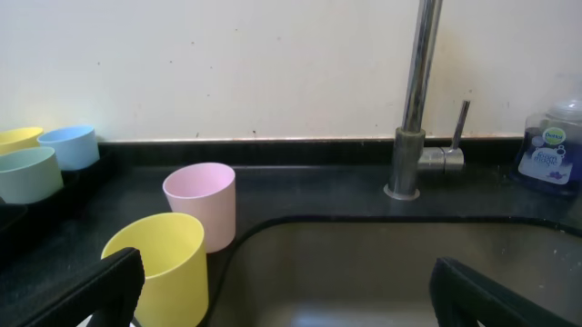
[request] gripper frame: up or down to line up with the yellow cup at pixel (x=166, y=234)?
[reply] down
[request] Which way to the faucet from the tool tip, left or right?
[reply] right
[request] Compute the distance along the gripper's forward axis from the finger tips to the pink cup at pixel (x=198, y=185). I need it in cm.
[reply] 22.0
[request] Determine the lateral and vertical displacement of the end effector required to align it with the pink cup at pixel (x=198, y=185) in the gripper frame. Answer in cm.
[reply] 11.0 to the left, 11.1 down
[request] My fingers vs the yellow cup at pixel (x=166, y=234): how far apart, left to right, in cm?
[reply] 11.2 to the left
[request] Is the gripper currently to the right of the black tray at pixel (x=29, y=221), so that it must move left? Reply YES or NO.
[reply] YES
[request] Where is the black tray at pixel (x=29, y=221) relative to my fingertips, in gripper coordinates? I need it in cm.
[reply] 31.1 to the left, 14.9 down, 19.8 forward
